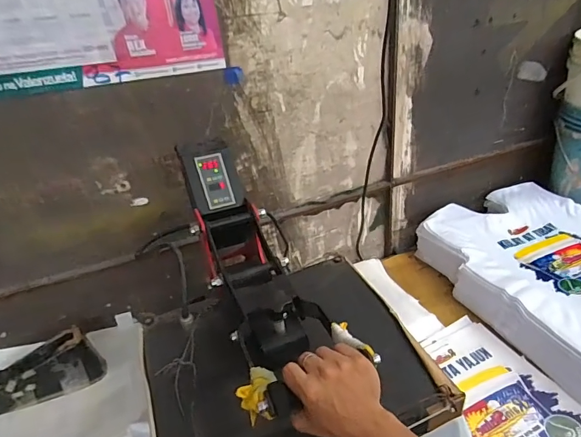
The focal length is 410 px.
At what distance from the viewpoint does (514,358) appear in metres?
0.861

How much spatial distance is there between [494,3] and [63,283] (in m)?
1.258

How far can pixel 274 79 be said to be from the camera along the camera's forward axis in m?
0.965

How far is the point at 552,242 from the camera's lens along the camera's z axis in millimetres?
1093

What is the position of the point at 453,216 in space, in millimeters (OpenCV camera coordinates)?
(491, -2, 1186)

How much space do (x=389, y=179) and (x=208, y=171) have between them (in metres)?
0.566

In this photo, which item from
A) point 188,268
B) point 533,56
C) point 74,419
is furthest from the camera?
point 533,56

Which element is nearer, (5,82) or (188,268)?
(5,82)

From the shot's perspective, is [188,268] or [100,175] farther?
[188,268]

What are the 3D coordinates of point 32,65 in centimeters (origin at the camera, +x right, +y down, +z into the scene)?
(-42.2, -24.6, 80.3)

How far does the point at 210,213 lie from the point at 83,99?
30.5 centimetres

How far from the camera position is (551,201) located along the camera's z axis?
123.6 cm

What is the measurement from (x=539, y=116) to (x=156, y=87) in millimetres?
1156

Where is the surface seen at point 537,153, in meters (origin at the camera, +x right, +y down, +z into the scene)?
(0.847, -0.221, 1.343)

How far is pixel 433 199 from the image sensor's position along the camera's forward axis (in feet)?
4.197

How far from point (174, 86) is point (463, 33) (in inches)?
29.54

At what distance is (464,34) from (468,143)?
0.293 metres

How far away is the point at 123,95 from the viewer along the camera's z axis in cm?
87.3

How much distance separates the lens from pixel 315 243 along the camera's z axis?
1.185 metres

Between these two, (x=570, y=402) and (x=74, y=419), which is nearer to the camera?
(x=570, y=402)

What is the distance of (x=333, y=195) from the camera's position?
1.145 m

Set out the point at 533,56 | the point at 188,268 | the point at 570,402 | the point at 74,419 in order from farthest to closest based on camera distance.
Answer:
the point at 533,56 → the point at 188,268 → the point at 74,419 → the point at 570,402

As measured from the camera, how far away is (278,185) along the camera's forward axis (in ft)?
3.507
